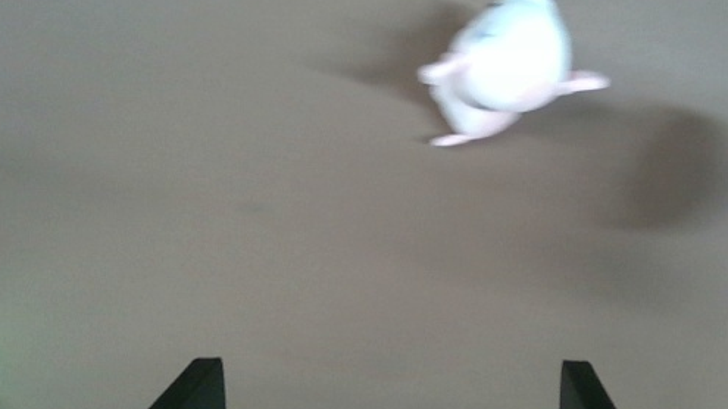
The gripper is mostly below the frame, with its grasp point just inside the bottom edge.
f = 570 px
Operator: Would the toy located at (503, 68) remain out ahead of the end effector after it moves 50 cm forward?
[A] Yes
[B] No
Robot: [B]
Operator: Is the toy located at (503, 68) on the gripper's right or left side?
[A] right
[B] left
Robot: [A]
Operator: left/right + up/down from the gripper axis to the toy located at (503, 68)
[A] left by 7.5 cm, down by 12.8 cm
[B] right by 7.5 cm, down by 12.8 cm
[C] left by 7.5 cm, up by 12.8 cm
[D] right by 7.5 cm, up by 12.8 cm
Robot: [D]
